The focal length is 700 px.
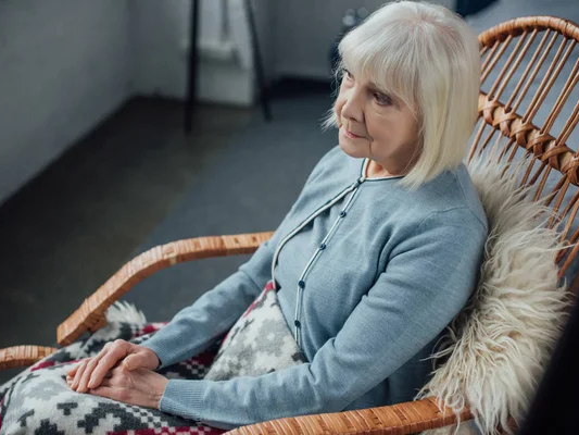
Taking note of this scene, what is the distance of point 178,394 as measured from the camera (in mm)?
1101

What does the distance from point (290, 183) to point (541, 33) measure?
1.17m

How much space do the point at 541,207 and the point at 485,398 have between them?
328 mm

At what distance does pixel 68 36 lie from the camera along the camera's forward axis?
2808 mm

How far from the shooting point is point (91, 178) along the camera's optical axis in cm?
277

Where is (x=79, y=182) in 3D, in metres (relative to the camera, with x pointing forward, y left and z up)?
(2.74, 0.82, 0.14)

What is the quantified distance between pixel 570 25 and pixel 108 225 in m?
1.74

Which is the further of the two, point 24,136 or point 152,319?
point 24,136

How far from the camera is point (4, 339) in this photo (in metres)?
1.94

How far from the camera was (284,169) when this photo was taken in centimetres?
293

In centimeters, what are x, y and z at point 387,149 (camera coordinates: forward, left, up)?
(108, -15, 10)

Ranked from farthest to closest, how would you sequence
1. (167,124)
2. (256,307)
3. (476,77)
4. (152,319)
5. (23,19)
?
(167,124) > (23,19) > (152,319) > (256,307) > (476,77)

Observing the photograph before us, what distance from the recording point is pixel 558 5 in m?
2.12

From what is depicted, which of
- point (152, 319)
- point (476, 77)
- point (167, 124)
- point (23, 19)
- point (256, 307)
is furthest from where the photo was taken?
point (167, 124)

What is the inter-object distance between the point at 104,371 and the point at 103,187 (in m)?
1.69

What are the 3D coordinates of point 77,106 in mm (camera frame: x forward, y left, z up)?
(2970, 892, 469)

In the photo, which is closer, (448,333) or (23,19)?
(448,333)

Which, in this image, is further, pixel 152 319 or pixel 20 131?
pixel 20 131

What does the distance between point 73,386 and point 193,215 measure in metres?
1.47

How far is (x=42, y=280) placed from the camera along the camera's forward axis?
220 cm

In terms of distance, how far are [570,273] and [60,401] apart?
84 centimetres

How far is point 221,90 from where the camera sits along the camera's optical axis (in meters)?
3.41

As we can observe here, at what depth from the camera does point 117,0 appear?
315 cm
